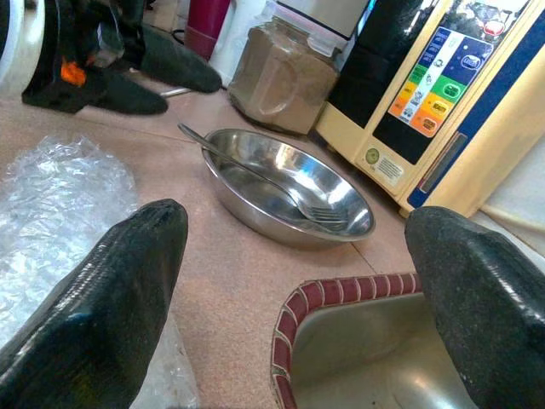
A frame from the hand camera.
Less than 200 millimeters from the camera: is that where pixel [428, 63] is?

no

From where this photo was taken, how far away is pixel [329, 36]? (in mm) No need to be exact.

416

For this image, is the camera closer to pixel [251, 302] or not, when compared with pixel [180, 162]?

yes

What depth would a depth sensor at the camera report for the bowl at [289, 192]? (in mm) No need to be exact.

331

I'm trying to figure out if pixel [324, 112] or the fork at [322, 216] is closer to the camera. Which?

fork at [322, 216]

